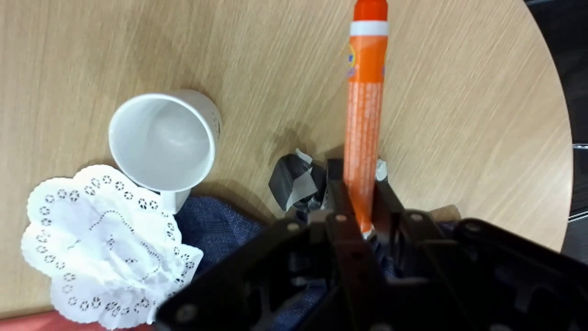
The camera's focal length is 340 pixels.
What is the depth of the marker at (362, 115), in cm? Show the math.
True size ≈ 1.6 cm
Opposite edges: (347, 115), (381, 117)
Apparent size = √((381 − 347)² + (117 − 115)²) = 34 px
Distance = focal length × true size ÷ apparent size = 340 × 1.6 ÷ 34 = 16.0 cm
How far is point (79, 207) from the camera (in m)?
0.42
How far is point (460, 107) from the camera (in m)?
0.39
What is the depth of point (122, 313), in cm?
45.9
